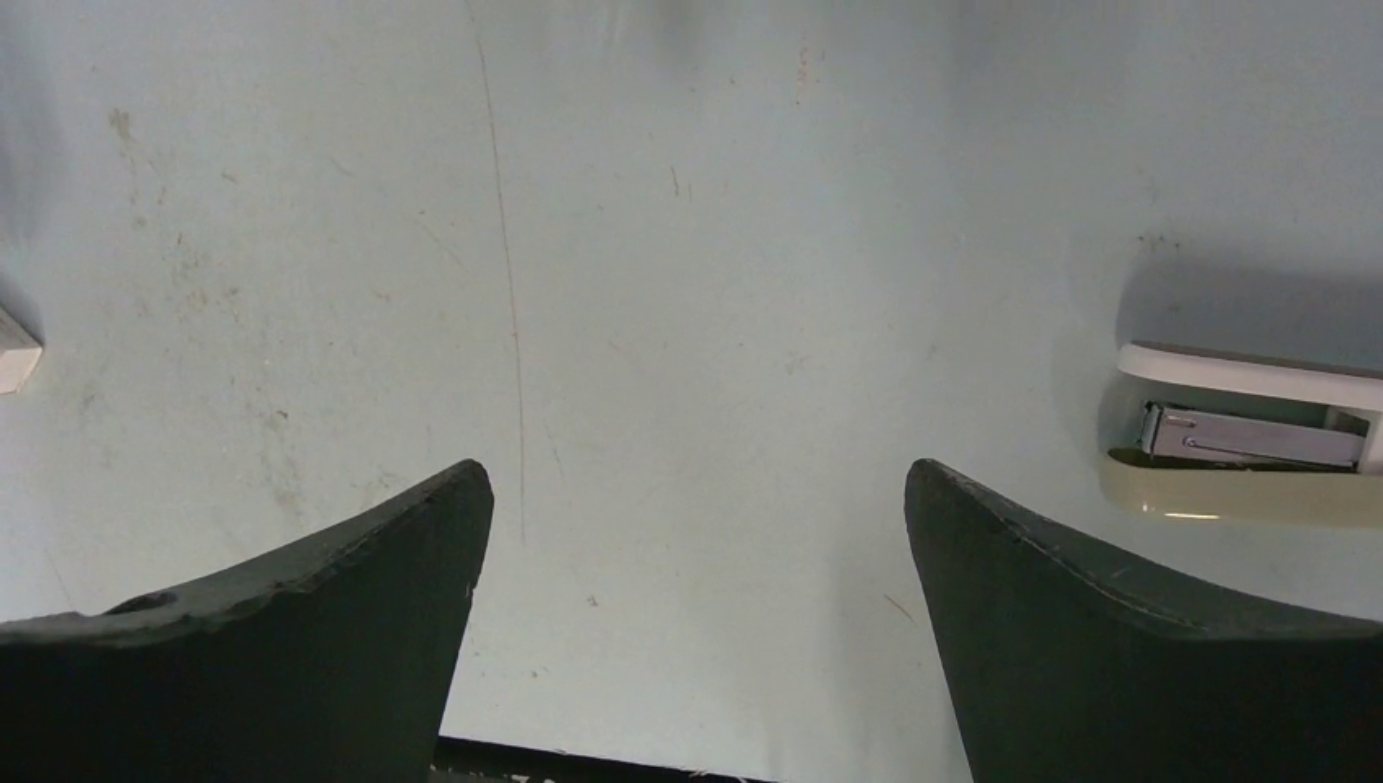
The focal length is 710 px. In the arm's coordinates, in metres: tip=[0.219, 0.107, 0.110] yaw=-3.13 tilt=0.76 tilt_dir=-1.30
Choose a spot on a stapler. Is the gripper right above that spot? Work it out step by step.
Stapler: pixel (1246, 437)
Going straight down, the gripper lands at: (768, 396)
Offset right in the image ≈ 0.142 m
Offset up in the image ≈ -0.007 m
Image right, in the arm's axes = (cos(yaw), sin(yaw)) = (cos(-3.13), sin(-3.13)) = (-1.000, -0.012)
Image up, in the arm's axes = (-sin(yaw), cos(yaw)) = (0.012, -1.000)
Move = offset right × image right + offset up × image up = 0.142 × (-1.000, -0.012) + (-0.007) × (0.012, -1.000) = (-0.142, 0.005) m
New position = tip + move = (0.219, 0.107) + (-0.142, 0.005) = (0.077, 0.112) m
Length of the move = √((-0.142)² + 0.005²) = 0.142 m
Lined up (within 0.02 m)? 0.142 ≥ 0.02, so no
